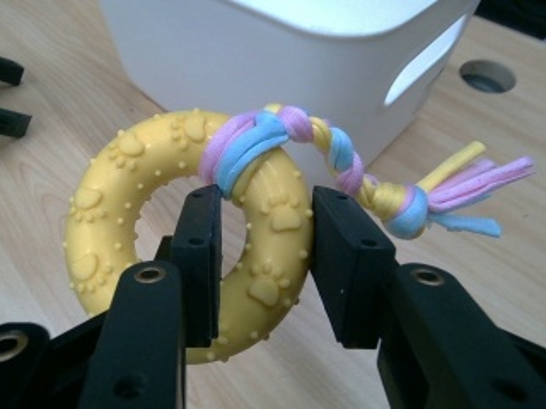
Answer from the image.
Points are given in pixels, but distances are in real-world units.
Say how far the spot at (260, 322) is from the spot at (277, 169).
I'd say 3.9 cm.
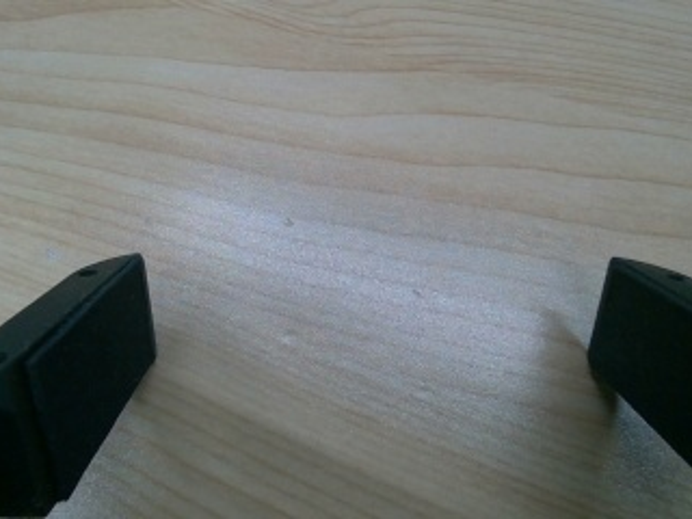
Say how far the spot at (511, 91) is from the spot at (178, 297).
I'd say 10.4 cm.
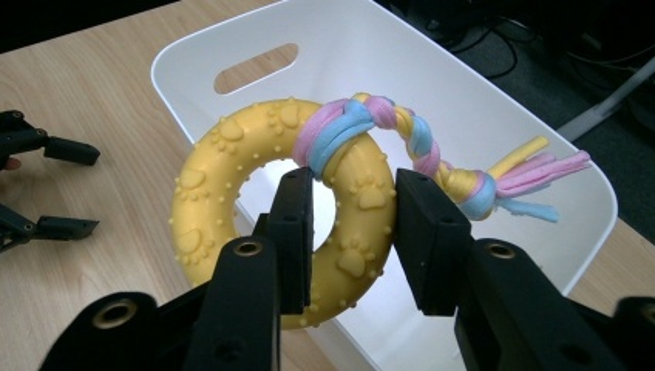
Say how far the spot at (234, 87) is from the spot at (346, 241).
I'd say 36.4 cm.
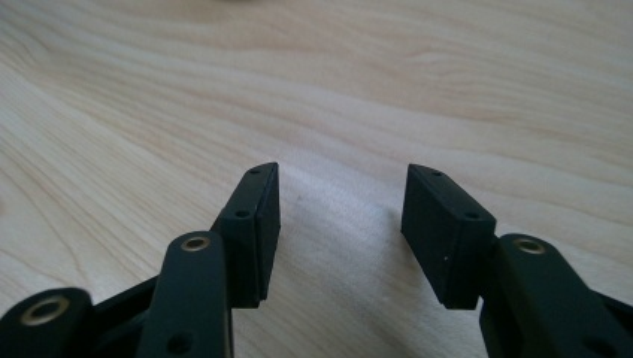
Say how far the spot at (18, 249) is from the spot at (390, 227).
I'd say 12.9 cm.
